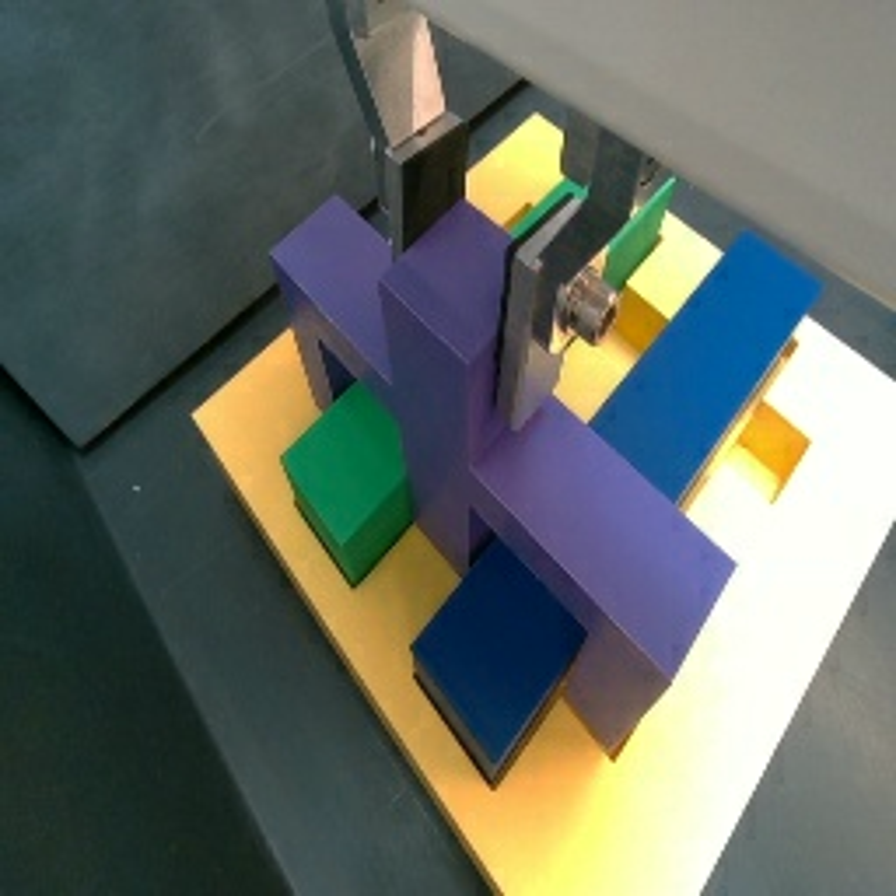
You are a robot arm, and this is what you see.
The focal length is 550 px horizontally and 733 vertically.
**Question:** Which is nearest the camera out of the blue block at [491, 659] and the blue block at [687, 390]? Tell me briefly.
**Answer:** The nearer one is the blue block at [491, 659].

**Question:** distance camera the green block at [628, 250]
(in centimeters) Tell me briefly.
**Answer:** It's roughly 24.7 cm from the lens.

